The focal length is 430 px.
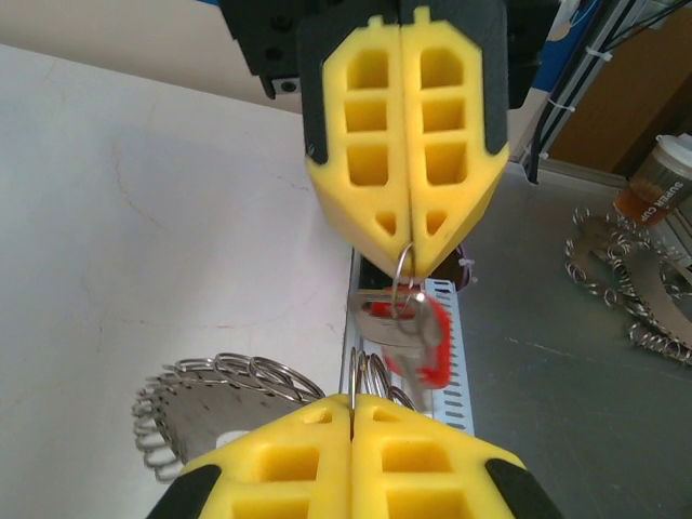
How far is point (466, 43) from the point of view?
0.339 feet

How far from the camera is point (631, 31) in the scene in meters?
0.59

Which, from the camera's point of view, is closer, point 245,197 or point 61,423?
point 61,423

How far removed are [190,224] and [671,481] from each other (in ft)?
1.84

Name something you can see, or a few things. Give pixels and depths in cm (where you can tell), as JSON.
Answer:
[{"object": "metal strip", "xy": [205, 406]}, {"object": "small ring", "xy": [403, 265]}, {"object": "cup", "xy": [654, 184], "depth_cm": 65.4}, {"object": "thin silvery keyring", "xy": [355, 378]}]

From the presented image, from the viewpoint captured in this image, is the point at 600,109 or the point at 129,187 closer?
the point at 129,187

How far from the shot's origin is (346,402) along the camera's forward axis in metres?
0.09

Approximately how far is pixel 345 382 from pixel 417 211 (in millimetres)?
324

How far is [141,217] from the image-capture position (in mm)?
483

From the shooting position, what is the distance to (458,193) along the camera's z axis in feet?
0.34

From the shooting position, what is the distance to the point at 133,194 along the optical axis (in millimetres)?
507

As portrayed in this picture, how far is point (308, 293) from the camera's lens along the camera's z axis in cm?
46.3

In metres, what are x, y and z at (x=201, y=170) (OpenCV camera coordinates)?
(-0.192, -0.117, 0.562)

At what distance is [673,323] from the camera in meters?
0.53

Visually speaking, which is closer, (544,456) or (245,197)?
(544,456)

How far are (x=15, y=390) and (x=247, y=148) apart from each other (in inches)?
15.87

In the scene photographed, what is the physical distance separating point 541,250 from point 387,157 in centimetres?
56.1

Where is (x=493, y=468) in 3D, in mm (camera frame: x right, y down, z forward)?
(22, 31, 62)
